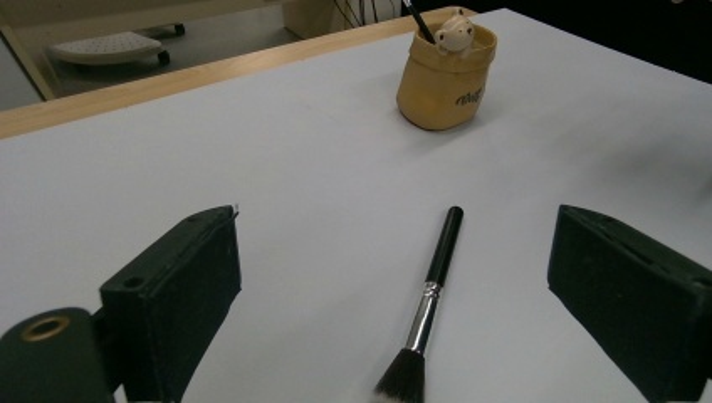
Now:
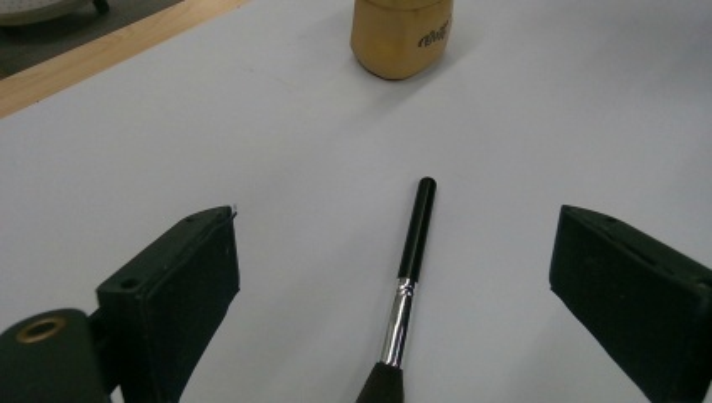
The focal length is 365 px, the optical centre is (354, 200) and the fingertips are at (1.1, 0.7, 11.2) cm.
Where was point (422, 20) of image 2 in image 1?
[461, 83]
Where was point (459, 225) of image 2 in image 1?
[482, 249]
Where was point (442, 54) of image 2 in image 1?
[474, 116]
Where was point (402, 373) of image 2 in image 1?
[424, 363]
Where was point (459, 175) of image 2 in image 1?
[484, 209]
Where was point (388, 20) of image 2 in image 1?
[433, 78]
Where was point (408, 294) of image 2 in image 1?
[434, 296]
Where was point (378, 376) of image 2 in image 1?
[402, 361]
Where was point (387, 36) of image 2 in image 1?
[430, 90]
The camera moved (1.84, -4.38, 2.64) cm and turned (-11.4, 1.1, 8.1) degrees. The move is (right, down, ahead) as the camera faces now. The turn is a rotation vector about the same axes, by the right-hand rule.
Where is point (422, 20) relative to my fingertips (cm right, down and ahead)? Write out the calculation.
Same point in image 1: (461, 83)
Lens distortion: small
Without the rotation = (461, 83) rotated by (11.4, -1.1, -8.1) degrees = (439, -18)
Disparity in y = -18 - 20 = -38 px
Pixels from centre = -18 - 200 = -218 px
Depth = (focal length * move down - pixels from centre * move ahead) / disparity = (365 * (-4.38) - (-218) * 2.64) / (-38) = (-1598.7 - (-575.52)) / (-38) = -1023.18 / (-38) = 26.9 cm
Right of the camera = (x - centre x) * depth / focal length = (422 - 354) * 26.9 / 365 = 5.0 cm
Down from the camera = (y - centre y) * depth / focal length = (20 - 200) * 26.9 / 365 = -13.3 cm
From the fingertips = (right, down, depth) - fingertips = (5.0, -13.3, 26.9) - (1.1, 0.7, 11.2) = (3.9, -14.0, 15.7) cm
Would the fingertips close on that exact spot? no
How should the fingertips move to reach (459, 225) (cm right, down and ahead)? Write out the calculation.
Same point in image 1: (482, 249)
Lens distortion: small
Without the rotation = (482, 249) rotated by (11.4, -1.1, -8.1) degrees = (474, 158)
Disparity in y = 158 - 225 = -67 px
Pixels from centre = 158 - 200 = -42 px
Depth = (focal length * move down - pixels from centre * move ahead) / disparity = (365 * (-4.38) - (-42) * 2.64) / (-67) = (-1598.7 - (-110.88)) / (-67) = -1487.82 / (-67) = 22.2 cm
Right of the camera = (x - centre x) * depth / focal length = (459 - 354) * 22.2 / 365 = 6.4 cm
Down from the camera = (y - centre y) * depth / focal length = (225 - 200) * 22.2 / 365 = 1.5 cm
From the fingertips = (right, down, depth) - fingertips = (6.4, 1.5, 22.2) - (1.1, 0.7, 11.2) = (5.3, 0.8, 11.0) cm
Would the fingertips close on that exact spot? no
